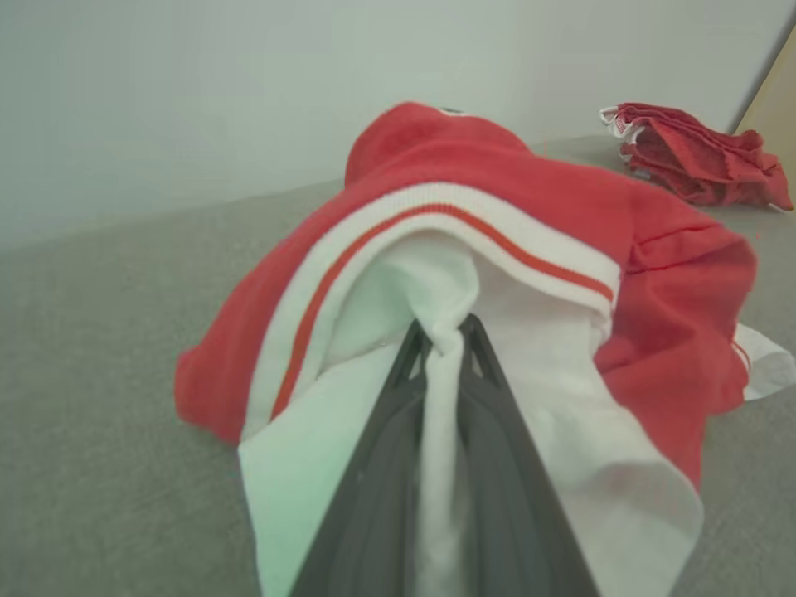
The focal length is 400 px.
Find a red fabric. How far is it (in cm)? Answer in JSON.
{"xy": [715, 168], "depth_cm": 34.0}
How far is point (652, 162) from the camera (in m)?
0.370
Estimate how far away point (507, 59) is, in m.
0.527
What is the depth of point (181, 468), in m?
0.128
